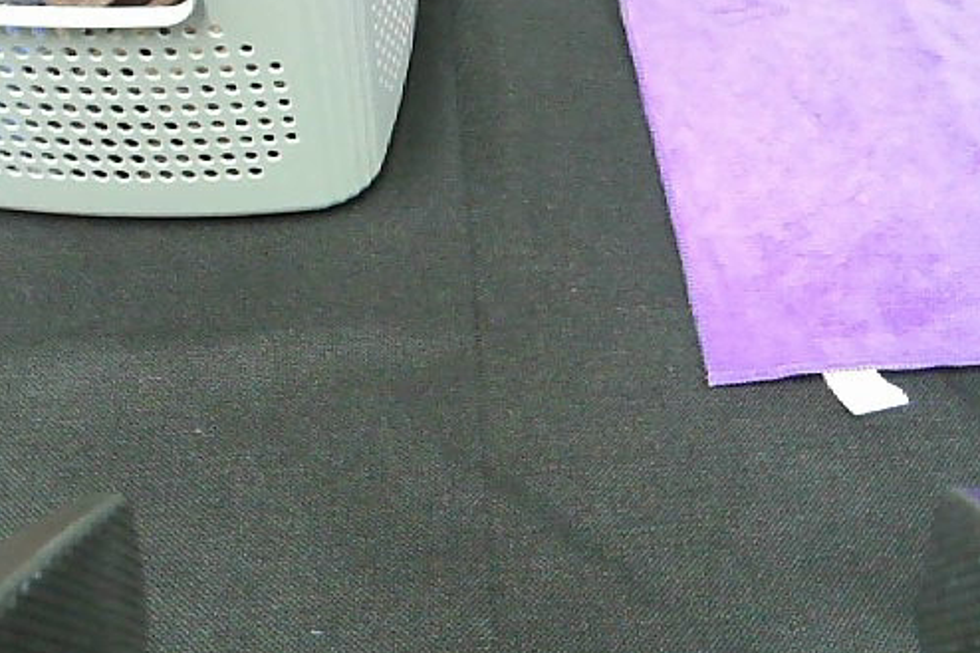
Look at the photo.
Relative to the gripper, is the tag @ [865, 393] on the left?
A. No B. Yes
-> A. No
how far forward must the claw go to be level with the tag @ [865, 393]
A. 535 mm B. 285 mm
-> B. 285 mm
